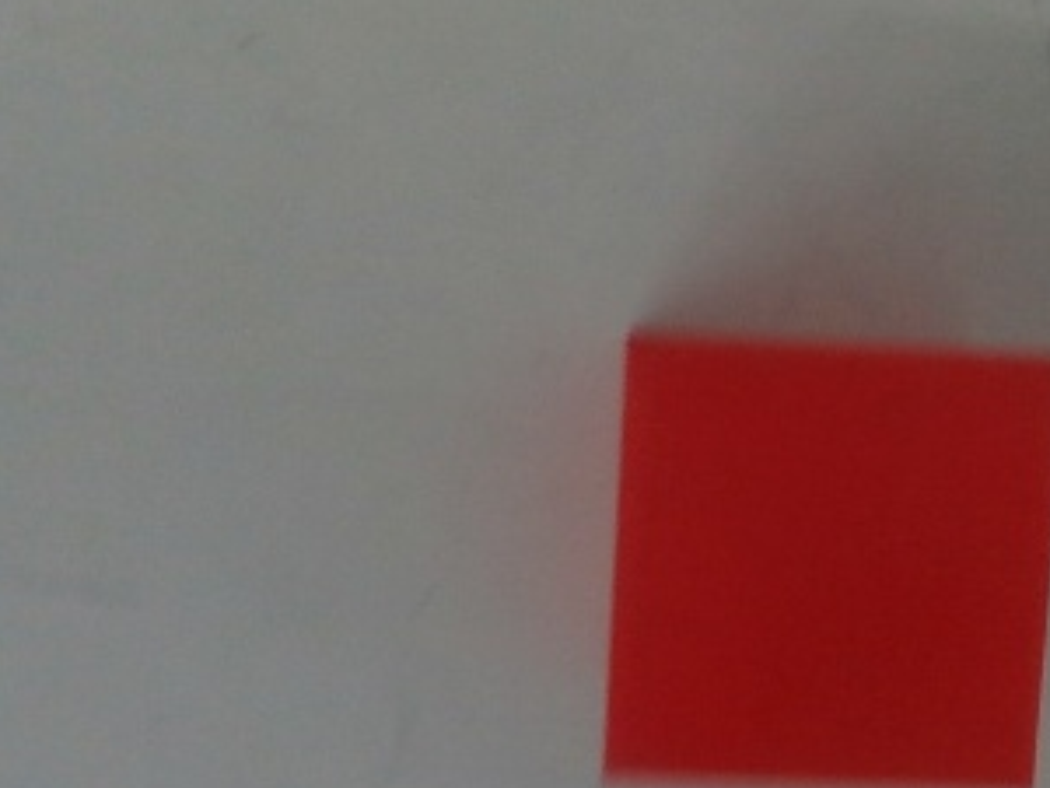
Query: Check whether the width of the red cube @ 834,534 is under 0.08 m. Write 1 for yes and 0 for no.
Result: 1
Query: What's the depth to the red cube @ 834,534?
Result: 17.1 cm, roughly.
